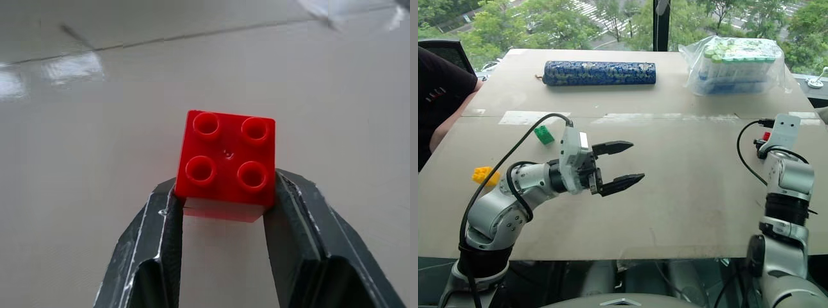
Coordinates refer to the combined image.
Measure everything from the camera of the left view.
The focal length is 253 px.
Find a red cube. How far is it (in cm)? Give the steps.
Position in the image: (227, 163)
Edge pixels: (181, 152), (274, 162)
Apparent size = sqrt((274 - 181)**2 + (162 - 152)**2) = 94 px
Real size ~ 3.0 cm
Distance from the camera = focal length * real size / apparent size = 253 * 3.0 / 94 = 8.1 cm
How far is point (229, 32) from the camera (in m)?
0.17
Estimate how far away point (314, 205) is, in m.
0.07
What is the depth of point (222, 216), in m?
0.10
